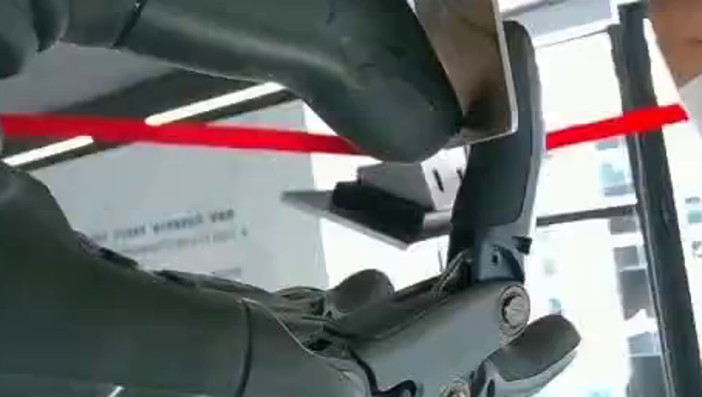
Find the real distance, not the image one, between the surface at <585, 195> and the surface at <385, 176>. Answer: 273 centimeters
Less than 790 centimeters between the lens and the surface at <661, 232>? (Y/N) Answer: Y
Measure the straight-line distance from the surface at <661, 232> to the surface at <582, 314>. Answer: 66 centimeters
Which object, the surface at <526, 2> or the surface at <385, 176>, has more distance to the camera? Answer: the surface at <526, 2>
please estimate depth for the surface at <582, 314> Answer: 374 centimeters
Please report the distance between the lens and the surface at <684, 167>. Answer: 353 centimeters
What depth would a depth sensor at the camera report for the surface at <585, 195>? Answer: 380 centimeters
